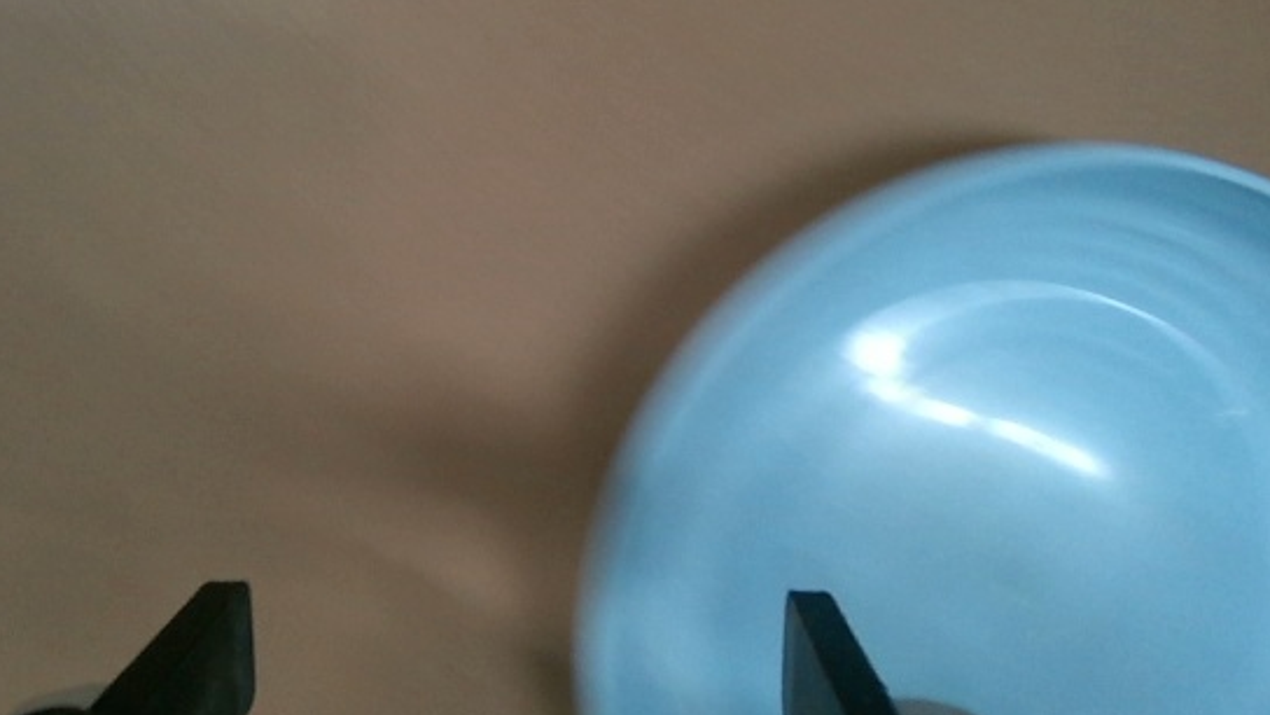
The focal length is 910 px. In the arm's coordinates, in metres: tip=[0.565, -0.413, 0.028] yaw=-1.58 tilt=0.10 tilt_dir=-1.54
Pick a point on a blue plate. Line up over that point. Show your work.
Blue plate: pixel (1002, 410)
Going straight down, the gripper lands at: (514, 563)
Error right in the image ≈ 0.108 m
Error up in the image ≈ 0.032 m
Image right, in the arm's axes = (cos(yaw), sin(yaw)) = (cos(-1.58), sin(-1.58)) = (-0.009, -1.000)
Image up, in the arm's axes = (-sin(yaw), cos(yaw)) = (1.000, -0.009)
Move = error right × image right + error up × image up = 0.108 × (-0.009, -1.000) + 0.032 × (1.000, -0.009) = (0.031, -0.108) m
New position = tip + move = (0.565, -0.413) + (0.031, -0.108) = (0.596, -0.521) m
Length of the move = √(0.031² + (-0.108)²) = 0.112 m
Lined up already (within 0.02 m)? 0.112 ≥ 0.02, so no
